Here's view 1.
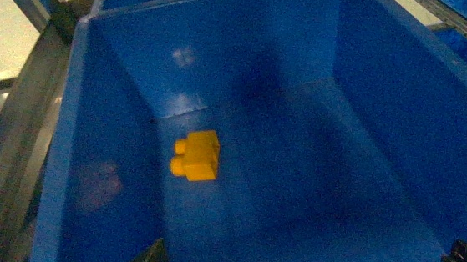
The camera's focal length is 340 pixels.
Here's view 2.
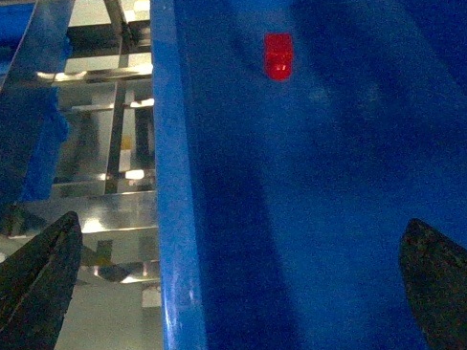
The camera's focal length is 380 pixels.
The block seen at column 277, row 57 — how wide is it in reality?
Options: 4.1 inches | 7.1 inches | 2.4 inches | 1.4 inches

1.4 inches

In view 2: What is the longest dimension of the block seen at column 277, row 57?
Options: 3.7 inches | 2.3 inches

2.3 inches

